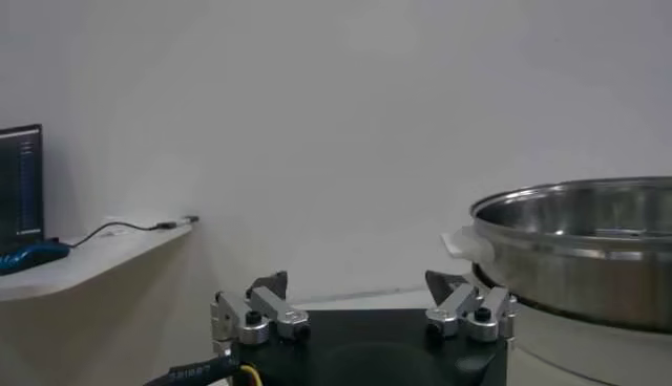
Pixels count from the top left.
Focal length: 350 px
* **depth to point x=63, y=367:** 82.8 cm
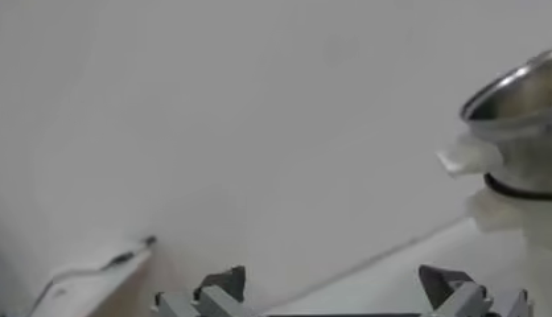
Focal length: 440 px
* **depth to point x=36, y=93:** 77.7 cm
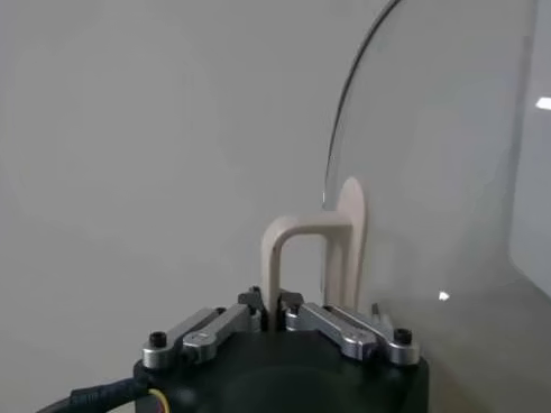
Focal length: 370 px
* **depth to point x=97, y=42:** 57.1 cm
